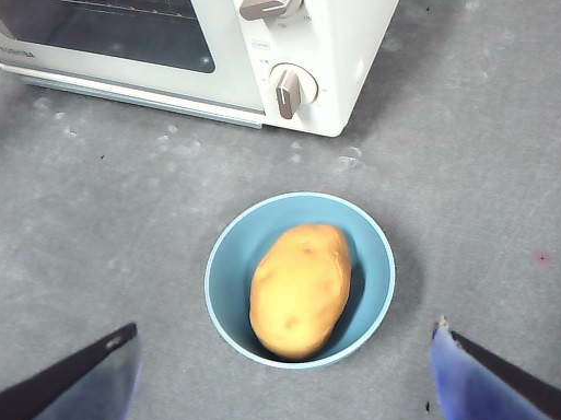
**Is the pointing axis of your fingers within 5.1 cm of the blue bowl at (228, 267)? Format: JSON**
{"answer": false}

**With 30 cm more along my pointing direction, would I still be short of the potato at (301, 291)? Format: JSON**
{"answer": false}

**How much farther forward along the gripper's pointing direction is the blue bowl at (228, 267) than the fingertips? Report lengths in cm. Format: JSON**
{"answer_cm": 19.2}

